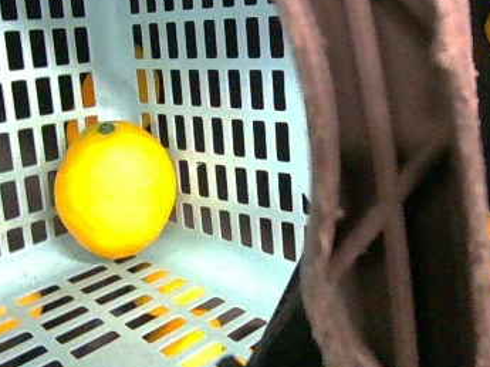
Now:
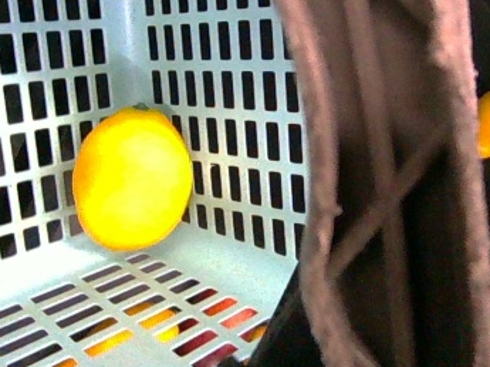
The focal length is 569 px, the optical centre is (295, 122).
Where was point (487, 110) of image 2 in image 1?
out of view
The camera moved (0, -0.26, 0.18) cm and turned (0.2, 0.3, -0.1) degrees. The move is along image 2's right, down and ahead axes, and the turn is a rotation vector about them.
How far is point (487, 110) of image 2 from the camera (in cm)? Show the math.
Same point in image 1: out of view, so can't triangulate
Estimated depth ~ 82.4 cm
